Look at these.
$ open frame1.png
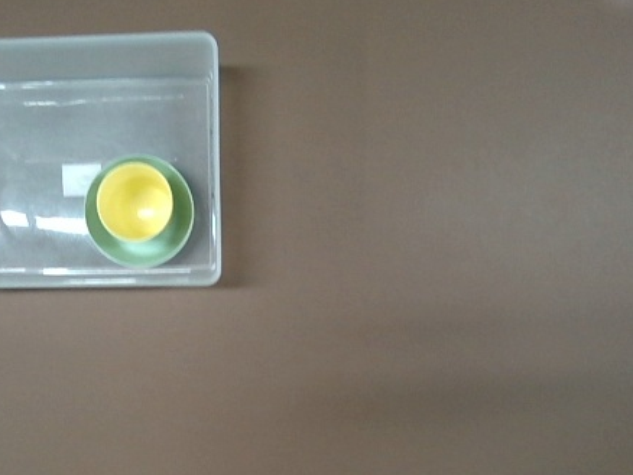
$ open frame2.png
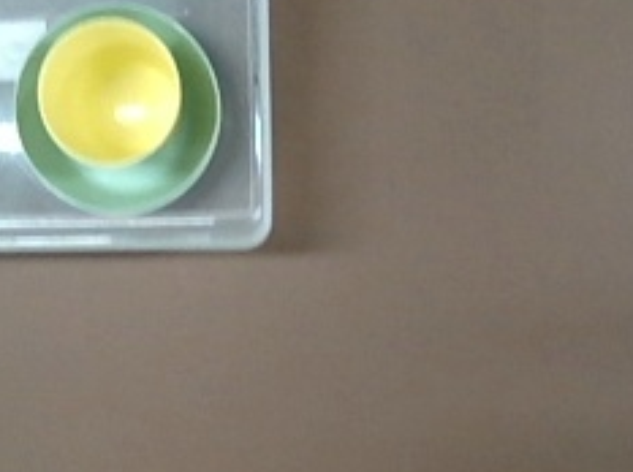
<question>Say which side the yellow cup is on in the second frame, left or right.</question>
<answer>left</answer>
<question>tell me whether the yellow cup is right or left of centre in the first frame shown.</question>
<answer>left</answer>
